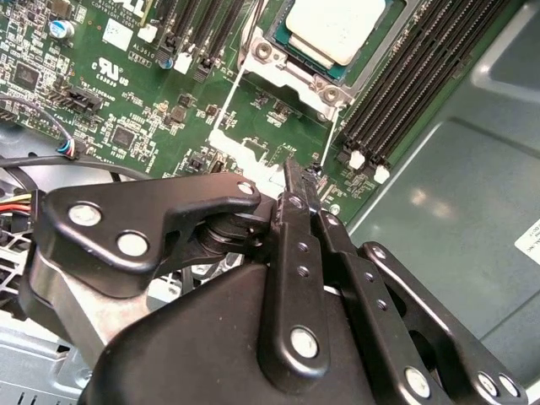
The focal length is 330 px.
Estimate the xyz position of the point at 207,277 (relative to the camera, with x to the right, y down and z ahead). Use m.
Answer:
(-0.049, 0.061, 0.268)

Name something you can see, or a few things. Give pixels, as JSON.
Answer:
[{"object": "cpu cover", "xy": [245, 157]}]

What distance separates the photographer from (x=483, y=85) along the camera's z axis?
0.625 feet

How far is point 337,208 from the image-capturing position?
0.238 m

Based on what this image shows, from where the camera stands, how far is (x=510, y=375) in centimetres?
8.7

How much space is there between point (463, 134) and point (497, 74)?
0.133 feet

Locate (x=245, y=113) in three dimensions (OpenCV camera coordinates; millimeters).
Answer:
(-14, -53, 204)

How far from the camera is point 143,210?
0.079m

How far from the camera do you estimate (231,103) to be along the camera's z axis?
0.200 m

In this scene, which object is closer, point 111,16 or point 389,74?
point 111,16

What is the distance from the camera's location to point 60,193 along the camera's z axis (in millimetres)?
71

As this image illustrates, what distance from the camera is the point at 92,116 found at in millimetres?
197

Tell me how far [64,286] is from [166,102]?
0.153 metres

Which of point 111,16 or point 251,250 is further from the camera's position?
point 111,16

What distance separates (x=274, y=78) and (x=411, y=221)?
114mm

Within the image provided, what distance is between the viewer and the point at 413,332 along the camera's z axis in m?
0.101

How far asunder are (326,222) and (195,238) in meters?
0.050

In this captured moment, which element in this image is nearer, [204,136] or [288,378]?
[288,378]
